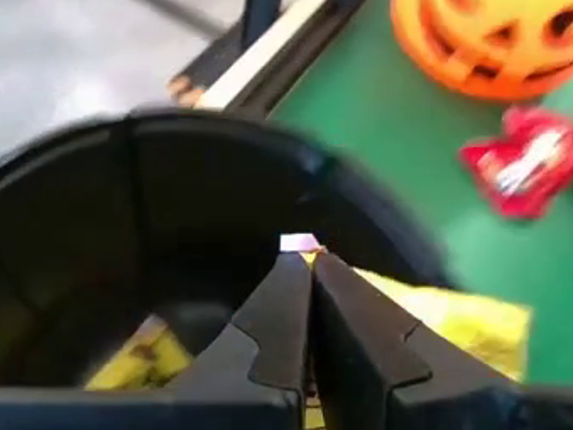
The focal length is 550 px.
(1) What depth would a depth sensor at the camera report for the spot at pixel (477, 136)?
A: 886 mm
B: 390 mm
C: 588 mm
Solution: B
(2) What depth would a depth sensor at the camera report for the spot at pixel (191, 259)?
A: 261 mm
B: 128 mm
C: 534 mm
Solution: A
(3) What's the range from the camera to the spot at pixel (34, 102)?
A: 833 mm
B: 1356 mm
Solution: B
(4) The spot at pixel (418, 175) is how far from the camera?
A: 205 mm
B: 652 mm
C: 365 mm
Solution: C
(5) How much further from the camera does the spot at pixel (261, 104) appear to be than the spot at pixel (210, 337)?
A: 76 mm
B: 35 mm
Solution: A
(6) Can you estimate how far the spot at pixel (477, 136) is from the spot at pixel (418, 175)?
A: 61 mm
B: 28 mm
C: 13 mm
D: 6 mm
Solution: A
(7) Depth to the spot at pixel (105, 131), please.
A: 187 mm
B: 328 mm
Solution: A
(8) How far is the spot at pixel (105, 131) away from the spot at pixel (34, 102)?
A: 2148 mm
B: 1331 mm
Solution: B
